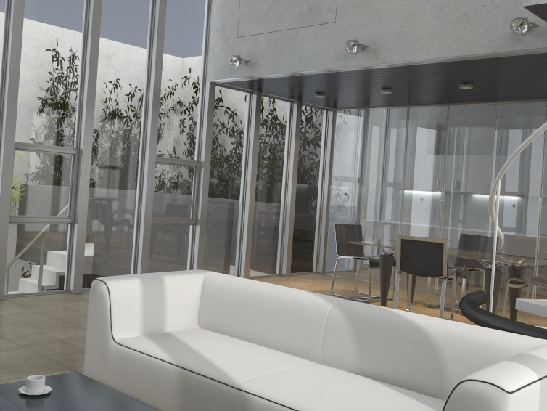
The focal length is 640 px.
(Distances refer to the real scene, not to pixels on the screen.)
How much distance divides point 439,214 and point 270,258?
2.55m

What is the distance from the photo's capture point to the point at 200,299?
431cm

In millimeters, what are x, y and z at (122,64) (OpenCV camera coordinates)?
(-1796, -1667, 7525)

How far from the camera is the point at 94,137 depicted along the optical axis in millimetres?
7320

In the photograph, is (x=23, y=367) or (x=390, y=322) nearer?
(x=390, y=322)

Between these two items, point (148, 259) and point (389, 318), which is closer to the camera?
point (389, 318)

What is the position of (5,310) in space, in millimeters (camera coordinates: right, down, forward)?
(-2538, 993, 6034)

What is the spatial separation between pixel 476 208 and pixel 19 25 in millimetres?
6181

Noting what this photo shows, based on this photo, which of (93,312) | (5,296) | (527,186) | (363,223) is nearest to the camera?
(93,312)

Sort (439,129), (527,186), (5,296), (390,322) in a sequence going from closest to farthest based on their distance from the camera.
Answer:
1. (390,322)
2. (5,296)
3. (527,186)
4. (439,129)

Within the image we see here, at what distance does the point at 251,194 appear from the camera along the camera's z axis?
30.1 feet

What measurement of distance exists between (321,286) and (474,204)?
238cm

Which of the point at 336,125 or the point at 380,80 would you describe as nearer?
the point at 380,80

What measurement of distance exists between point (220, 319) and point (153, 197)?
4.13 metres

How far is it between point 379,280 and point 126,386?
6.68m

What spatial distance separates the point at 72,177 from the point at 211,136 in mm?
2086

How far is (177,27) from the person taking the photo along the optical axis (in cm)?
811

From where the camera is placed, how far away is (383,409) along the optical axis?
2872mm

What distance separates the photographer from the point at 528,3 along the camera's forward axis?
176 inches

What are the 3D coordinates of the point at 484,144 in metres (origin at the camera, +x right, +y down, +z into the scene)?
(2.87, -0.82, 8.83)

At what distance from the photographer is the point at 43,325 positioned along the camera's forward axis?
18.2ft

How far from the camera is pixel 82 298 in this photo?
6943 millimetres

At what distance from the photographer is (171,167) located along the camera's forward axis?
26.9 ft
